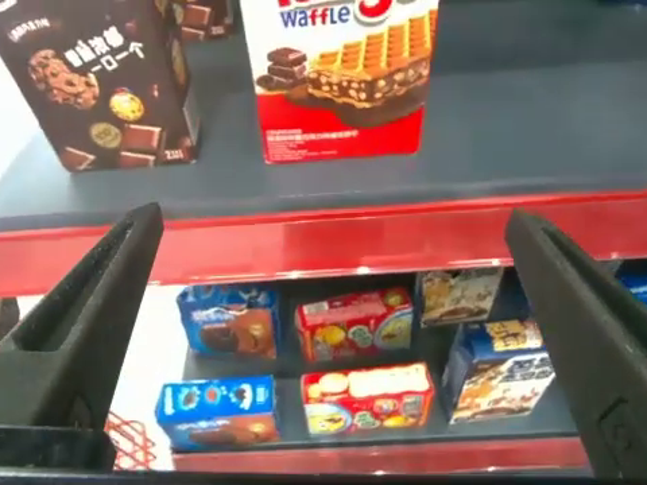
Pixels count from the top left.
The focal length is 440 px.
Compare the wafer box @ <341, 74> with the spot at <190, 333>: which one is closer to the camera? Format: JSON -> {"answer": "wafer box @ <341, 74>"}
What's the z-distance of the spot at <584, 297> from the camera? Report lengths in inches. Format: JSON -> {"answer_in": 3.7}
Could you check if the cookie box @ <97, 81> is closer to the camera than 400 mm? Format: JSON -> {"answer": true}
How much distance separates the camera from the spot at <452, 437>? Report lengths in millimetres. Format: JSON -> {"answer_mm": 535}
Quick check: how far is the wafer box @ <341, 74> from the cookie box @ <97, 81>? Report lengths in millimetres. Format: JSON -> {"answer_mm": 133}
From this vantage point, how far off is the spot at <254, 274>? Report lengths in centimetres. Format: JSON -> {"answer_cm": 26.2}
